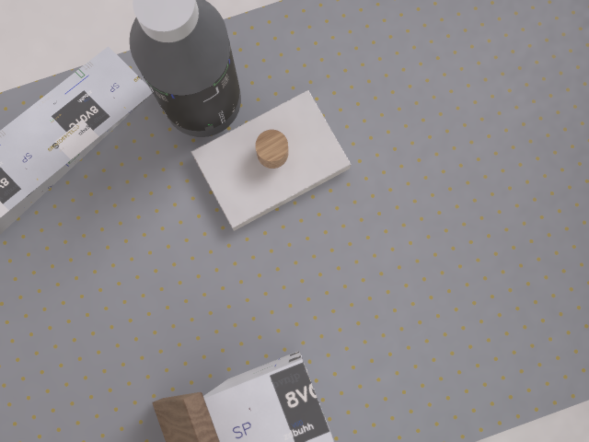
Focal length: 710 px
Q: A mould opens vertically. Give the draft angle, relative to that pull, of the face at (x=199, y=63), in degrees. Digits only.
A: 26
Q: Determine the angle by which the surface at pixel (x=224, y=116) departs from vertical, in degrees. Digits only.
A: 0
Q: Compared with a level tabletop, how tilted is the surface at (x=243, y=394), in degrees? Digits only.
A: 0
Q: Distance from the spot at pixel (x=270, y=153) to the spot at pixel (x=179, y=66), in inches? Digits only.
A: 4
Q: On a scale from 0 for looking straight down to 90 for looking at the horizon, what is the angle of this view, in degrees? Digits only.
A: 9
